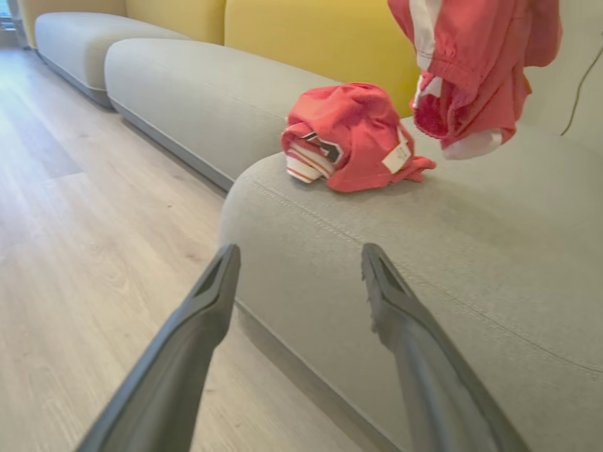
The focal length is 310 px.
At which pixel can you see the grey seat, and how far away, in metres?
(473, 251), 0.331 metres

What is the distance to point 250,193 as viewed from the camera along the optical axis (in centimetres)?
45.5

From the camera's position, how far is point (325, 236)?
0.38 meters

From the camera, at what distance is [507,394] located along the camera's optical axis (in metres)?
0.28

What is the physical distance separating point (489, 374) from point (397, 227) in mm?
171

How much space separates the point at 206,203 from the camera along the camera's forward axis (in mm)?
967

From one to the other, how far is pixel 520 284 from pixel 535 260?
0.149ft

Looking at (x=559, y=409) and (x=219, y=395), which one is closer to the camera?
(x=559, y=409)

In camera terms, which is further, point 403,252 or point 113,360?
point 113,360

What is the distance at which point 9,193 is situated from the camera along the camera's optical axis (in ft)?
2.84

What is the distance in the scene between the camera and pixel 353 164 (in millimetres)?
373

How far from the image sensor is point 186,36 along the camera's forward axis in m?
1.61

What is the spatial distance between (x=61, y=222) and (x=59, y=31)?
143.3cm

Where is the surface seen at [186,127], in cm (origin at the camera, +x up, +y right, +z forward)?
(31.9, -37.0, 97.6)

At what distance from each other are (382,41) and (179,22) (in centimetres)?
136.0

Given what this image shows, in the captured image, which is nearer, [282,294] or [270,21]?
[282,294]

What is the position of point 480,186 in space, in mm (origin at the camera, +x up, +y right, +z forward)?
(60, 267, 446)

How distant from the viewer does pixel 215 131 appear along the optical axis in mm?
869
